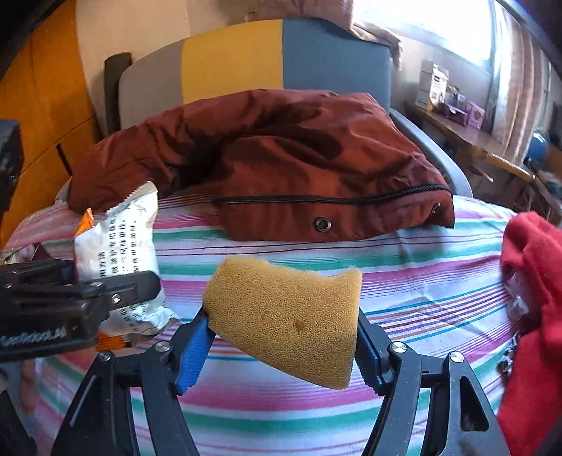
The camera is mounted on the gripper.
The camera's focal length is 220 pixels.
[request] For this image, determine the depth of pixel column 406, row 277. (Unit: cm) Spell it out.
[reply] Seventeen centimetres
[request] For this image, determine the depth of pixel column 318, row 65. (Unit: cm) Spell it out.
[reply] Fifty-one centimetres
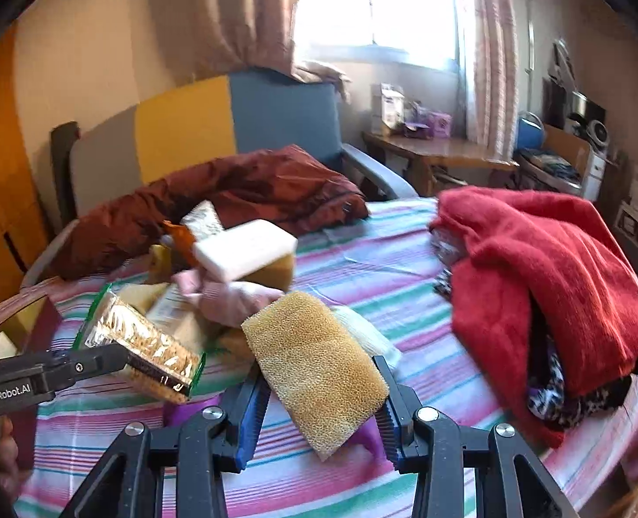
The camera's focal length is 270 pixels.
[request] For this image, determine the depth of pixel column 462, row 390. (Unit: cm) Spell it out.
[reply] Nineteen centimetres
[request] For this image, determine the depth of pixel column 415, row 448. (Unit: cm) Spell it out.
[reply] Six centimetres
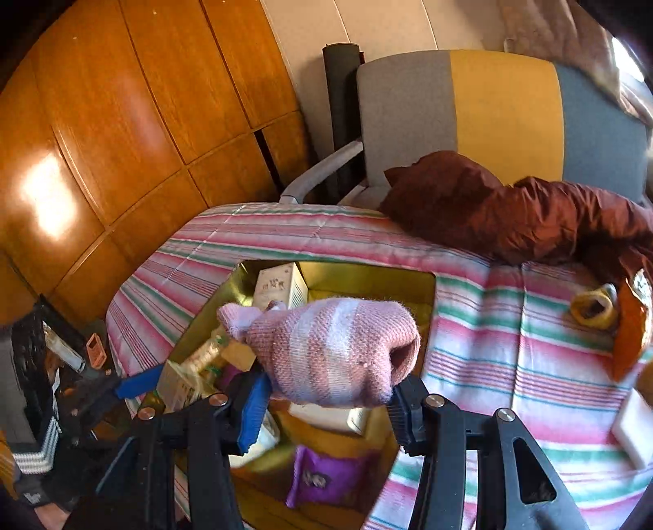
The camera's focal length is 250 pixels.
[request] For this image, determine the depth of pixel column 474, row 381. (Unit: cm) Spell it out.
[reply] Twenty centimetres
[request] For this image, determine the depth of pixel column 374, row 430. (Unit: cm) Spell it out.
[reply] Twenty centimetres
